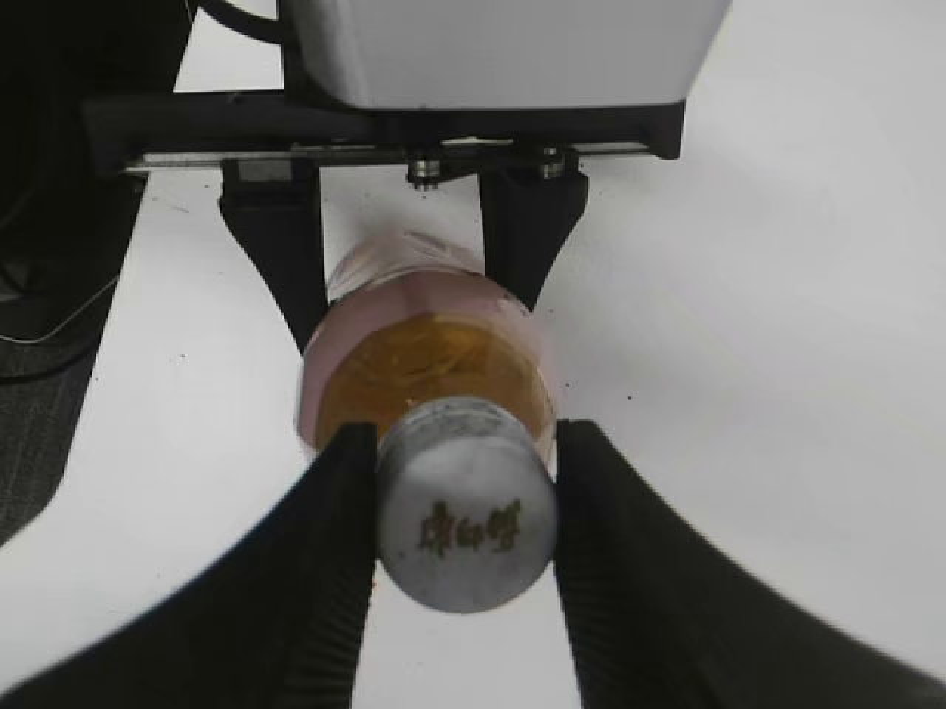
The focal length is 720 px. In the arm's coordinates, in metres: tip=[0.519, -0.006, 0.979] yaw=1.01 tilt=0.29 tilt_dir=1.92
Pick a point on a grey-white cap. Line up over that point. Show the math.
Grey-white cap: pixel (467, 520)
Spot straight below the gripper: (470, 479)
Gap right in the picture ≈ -0.003 m
Gap up in the picture ≈ -0.001 m
Picture right, in the arm's axes = (cos(yaw), sin(yaw)) = (cos(1.01), sin(1.01)) = (0.532, 0.847)
Picture up, in the arm's axes = (-sin(yaw), cos(yaw)) = (-0.847, 0.532)
Move = gap right * picture right + gap up * picture up = -0.003 * (0.532, 0.847) + (-0.001) * (-0.847, 0.532) = (-0.001, -0.003) m
New position = tip + move = (0.519, -0.006) + (-0.001, -0.003) = (0.518, -0.009) m
Length of the move = sqrt((-0.001)^2 + (-0.003)^2) = 0.003 m
Lined up to begin with (within 0.02 m)? 0.003 < 0.02, so yes
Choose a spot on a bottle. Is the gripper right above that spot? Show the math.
Bottle: pixel (427, 362)
Spot straight below the gripper: (470, 479)
Gap right in the picture ≈ -0.003 m
Gap up in the picture ≈ 0.014 m
Picture right, in the arm's axes = (cos(yaw), sin(yaw)) = (cos(1.01), sin(1.01)) = (0.532, 0.847)
Picture up, in the arm's axes = (-sin(yaw), cos(yaw)) = (-0.847, 0.532)
Move = gap right * picture right + gap up * picture up = -0.003 * (0.532, 0.847) + 0.014 * (-0.847, 0.532) = (-0.013, 0.005) m
New position = tip + move = (0.519, -0.006) + (-0.013, 0.005) = (0.506, -0.001) m
Length of the move = sqrt((-0.013)^2 + 0.005^2) = 0.014 m
Lined up (within 0.02 m)? 0.014 < 0.02, so yes
